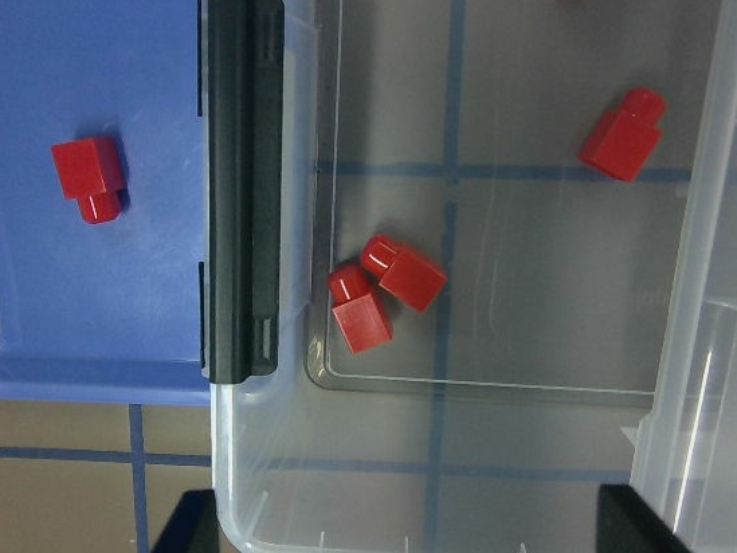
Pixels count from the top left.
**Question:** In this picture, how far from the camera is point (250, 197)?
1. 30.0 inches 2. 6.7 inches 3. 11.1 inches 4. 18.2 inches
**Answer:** 3.

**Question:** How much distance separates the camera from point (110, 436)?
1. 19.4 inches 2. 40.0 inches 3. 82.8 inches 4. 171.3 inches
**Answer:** 1.

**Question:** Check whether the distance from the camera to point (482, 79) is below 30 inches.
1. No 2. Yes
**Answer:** 2.

